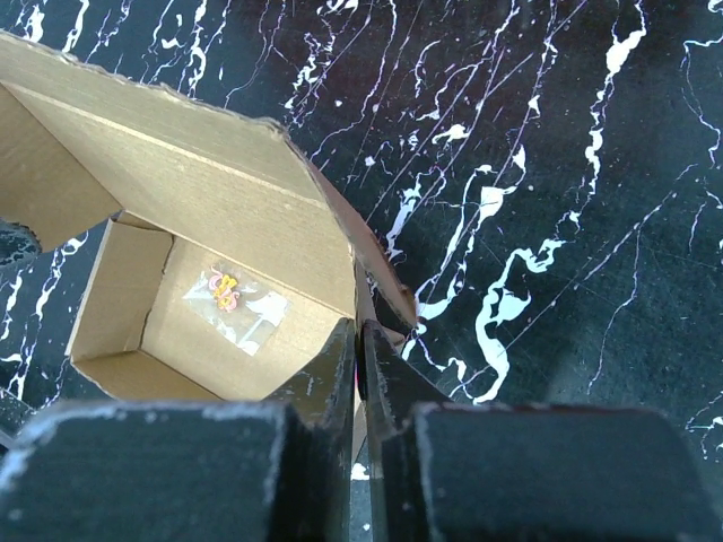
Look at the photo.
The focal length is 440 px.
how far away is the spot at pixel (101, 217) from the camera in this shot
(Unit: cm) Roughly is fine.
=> 24 centimeters.
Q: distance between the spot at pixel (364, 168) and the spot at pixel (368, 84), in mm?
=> 58 millimeters.
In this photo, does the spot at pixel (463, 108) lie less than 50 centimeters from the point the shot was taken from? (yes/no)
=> Yes.
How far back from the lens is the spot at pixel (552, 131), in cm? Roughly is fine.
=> 25 centimeters.
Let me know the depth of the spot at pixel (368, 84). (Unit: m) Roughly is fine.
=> 0.29 meters.
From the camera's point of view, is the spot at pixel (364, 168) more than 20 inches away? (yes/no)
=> No.
